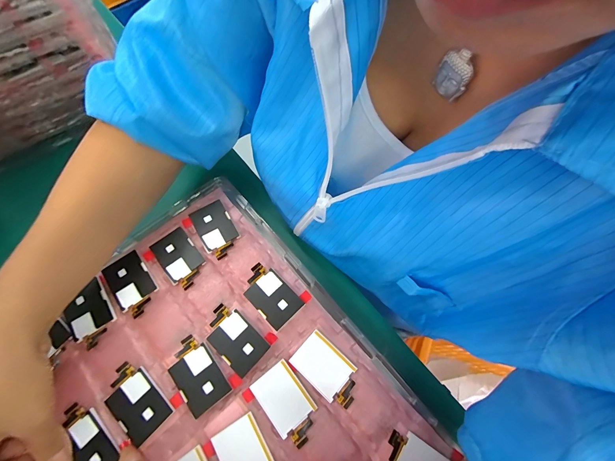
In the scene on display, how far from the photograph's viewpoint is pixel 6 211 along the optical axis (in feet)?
1.139

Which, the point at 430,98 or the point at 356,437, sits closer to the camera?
the point at 430,98

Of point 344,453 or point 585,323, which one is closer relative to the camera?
point 585,323

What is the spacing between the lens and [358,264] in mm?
262

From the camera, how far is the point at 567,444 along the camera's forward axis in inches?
5.12

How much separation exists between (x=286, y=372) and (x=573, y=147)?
232 millimetres

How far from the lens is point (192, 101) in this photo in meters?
0.244

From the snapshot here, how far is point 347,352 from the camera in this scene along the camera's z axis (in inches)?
10.07

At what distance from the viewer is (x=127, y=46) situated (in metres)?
0.224

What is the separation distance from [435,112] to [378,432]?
9.52 inches

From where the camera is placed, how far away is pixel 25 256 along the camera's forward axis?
0.199 meters

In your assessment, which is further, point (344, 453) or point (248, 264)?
point (248, 264)

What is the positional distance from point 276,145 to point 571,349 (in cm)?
21.8

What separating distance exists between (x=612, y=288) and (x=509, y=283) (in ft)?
0.179

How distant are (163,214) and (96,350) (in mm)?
134

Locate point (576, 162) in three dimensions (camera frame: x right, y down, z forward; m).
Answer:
(0.097, -0.025, 0.107)

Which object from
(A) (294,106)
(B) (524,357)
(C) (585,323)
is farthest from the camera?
(A) (294,106)

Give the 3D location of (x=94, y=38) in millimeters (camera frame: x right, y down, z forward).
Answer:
(-227, -204, 314)

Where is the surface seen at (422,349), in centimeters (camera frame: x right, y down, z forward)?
(23.1, 23.9, 59.5)

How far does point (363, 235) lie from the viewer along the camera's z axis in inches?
9.26

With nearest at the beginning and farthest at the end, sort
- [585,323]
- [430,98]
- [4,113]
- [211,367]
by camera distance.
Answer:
[585,323]
[430,98]
[211,367]
[4,113]

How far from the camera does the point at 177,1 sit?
19.9 cm

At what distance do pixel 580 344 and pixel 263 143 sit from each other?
0.233 meters
